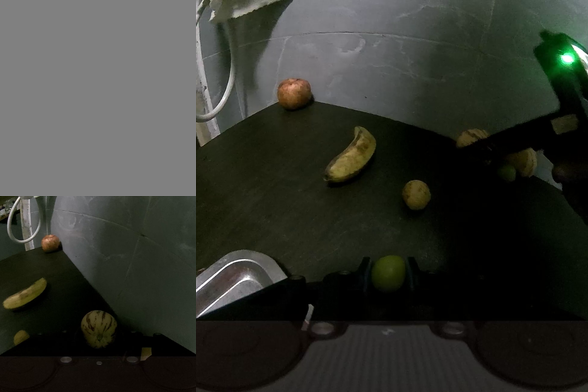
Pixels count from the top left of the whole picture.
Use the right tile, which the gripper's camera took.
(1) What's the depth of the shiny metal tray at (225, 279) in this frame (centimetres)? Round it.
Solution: Depth: 13 centimetres.
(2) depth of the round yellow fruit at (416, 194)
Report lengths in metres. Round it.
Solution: Roughly 0.20 metres.
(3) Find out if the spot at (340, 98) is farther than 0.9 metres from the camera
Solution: no
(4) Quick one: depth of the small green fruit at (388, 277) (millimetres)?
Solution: I'd estimate 142 millimetres.
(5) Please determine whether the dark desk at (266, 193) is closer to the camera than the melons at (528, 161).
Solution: yes
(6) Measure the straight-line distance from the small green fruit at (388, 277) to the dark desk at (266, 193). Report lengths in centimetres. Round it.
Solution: I'd say 16 centimetres.
